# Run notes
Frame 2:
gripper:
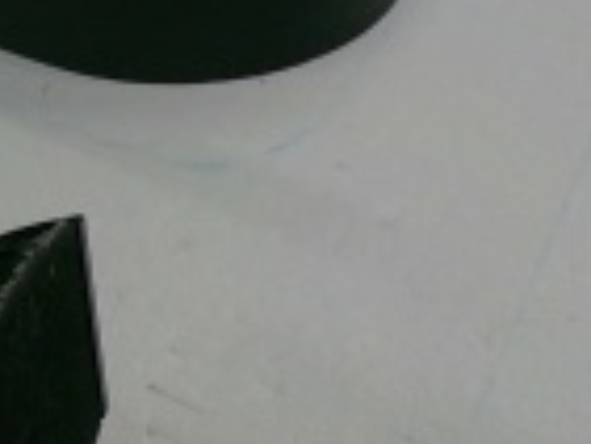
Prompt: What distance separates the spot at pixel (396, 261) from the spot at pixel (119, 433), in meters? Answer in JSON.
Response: {"value_m": 0.077}

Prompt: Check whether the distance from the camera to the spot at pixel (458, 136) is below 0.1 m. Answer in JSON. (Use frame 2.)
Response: {"value": false}

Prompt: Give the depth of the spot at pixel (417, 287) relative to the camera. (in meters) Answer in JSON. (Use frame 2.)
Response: {"value_m": 0.212}

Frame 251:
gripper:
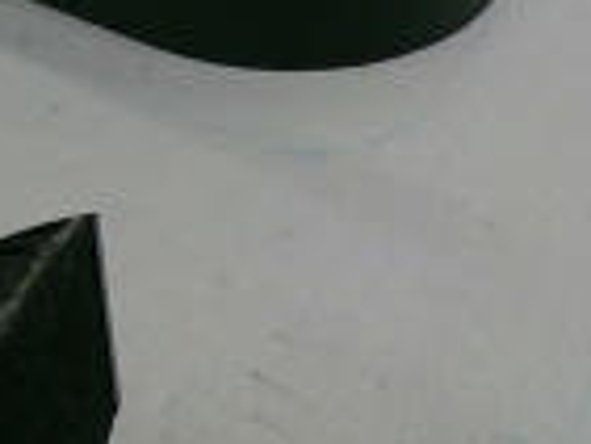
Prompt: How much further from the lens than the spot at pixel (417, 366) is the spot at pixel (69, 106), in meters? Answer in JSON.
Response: {"value_m": 0.061}

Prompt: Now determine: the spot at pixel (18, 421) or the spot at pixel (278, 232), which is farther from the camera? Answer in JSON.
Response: {"value": "spot at pixel (278, 232)"}

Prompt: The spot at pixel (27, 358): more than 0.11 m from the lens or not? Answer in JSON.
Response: {"value": false}

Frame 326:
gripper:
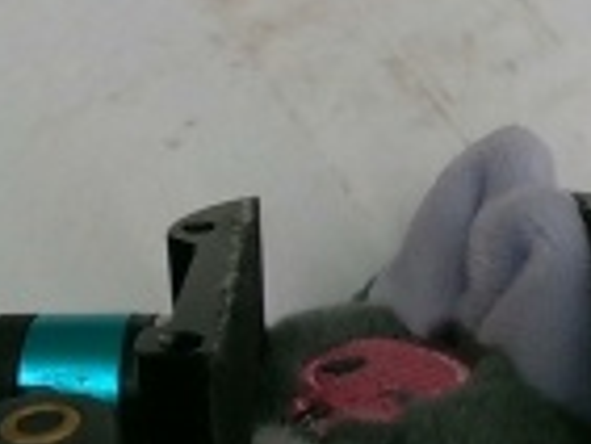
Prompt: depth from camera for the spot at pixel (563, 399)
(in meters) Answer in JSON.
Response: {"value_m": 0.099}

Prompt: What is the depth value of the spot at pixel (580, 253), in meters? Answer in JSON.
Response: {"value_m": 0.110}

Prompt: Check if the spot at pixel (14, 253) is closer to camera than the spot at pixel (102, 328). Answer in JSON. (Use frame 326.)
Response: {"value": false}

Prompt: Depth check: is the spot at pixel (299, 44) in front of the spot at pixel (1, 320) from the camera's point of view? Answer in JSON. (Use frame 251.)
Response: {"value": false}

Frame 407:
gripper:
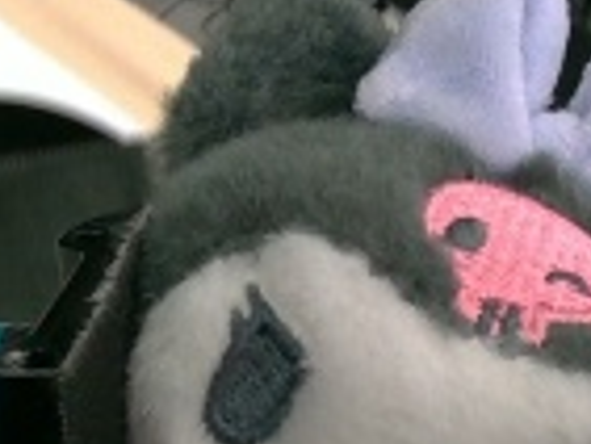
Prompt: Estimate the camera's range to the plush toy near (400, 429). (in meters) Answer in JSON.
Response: {"value_m": 0.079}

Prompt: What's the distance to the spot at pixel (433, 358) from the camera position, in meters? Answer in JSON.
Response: {"value_m": 0.080}

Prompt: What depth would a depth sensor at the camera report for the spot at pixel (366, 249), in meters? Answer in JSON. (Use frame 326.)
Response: {"value_m": 0.154}

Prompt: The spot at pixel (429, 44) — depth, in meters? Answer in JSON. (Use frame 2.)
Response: {"value_m": 0.285}

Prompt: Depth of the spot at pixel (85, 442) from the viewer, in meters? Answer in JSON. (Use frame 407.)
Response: {"value_m": 0.080}

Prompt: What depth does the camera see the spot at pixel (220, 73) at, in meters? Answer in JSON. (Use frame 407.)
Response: {"value_m": 0.108}

